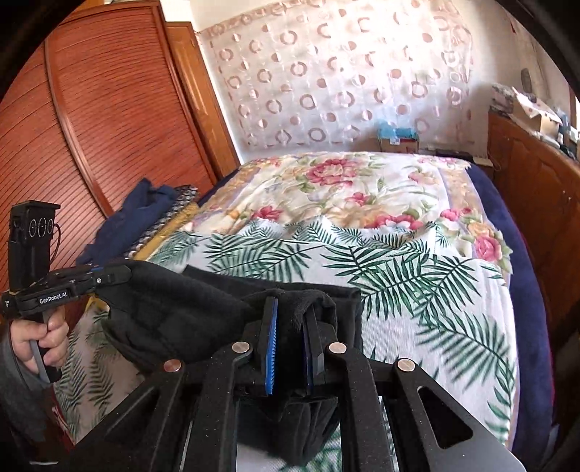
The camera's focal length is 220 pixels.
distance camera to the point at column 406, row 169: 92.6 centimetres
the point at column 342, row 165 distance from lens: 108.3 centimetres
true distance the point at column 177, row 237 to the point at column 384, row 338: 38.5 centimetres
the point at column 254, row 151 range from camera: 222.1 centimetres
